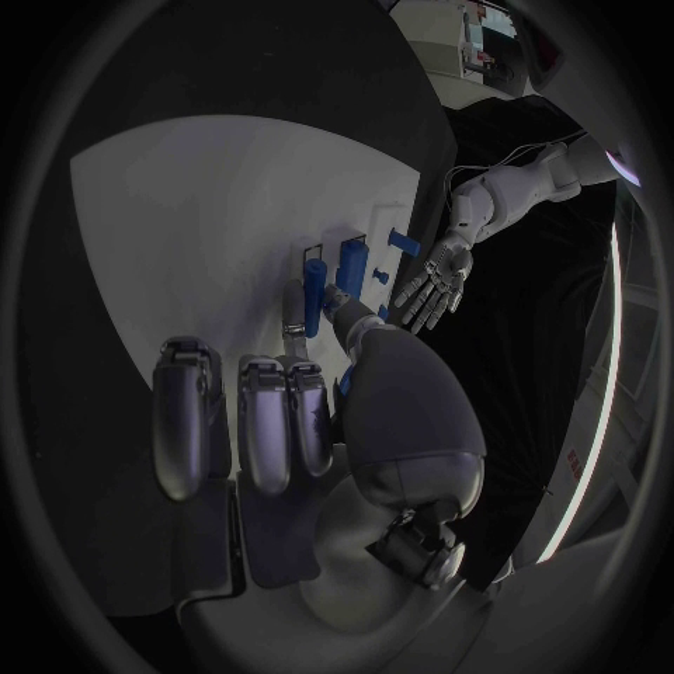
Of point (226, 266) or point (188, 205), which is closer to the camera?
point (188, 205)

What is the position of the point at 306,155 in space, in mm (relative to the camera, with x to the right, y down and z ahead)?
(-17, -98, 105)

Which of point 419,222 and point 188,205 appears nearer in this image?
point 188,205

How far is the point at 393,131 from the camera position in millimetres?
161

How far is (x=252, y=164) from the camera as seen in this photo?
0.268 ft

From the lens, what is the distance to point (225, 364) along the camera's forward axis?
0.123 metres

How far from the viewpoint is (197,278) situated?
0.085 meters

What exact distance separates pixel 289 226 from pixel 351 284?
0.229 ft

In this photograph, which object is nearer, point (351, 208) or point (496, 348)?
point (351, 208)

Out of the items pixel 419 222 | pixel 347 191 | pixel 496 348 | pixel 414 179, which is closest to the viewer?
pixel 347 191

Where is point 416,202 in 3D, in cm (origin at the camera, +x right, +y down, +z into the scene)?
(16.6, -21.1, 31.6)

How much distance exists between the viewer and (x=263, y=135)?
7.7 cm

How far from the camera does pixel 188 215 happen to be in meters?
0.068

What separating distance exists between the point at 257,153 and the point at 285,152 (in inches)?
0.78

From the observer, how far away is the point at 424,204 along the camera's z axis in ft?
1.199

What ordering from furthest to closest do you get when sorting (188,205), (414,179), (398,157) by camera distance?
1. (414,179)
2. (398,157)
3. (188,205)

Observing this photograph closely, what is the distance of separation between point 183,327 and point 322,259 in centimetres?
10.6

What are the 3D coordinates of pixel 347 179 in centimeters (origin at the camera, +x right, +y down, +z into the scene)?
(1.3, -11.0, 14.4)

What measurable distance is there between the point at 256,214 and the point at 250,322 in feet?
0.199

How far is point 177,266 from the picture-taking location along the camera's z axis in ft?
0.240

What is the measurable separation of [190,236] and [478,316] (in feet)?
3.454

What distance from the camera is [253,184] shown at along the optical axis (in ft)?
0.289
